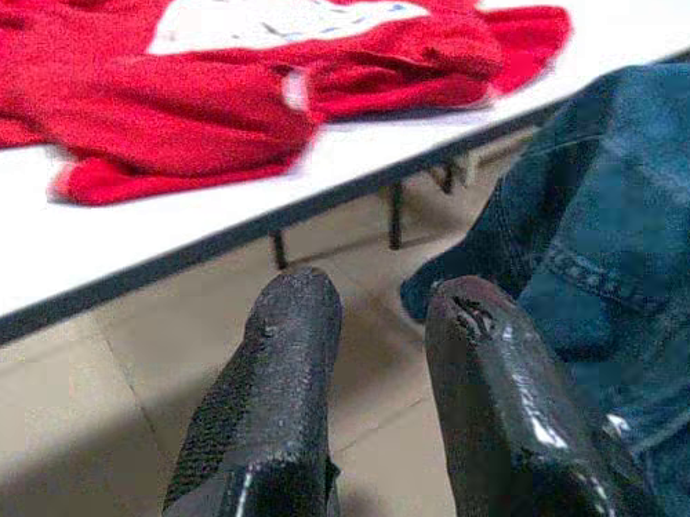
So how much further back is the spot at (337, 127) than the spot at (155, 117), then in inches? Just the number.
2.1
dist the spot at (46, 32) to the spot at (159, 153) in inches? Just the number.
11.8
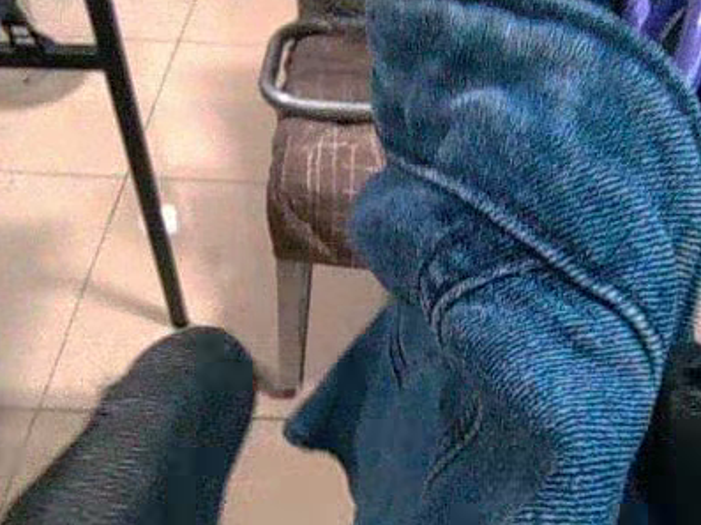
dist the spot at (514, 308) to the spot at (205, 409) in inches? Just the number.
1.5
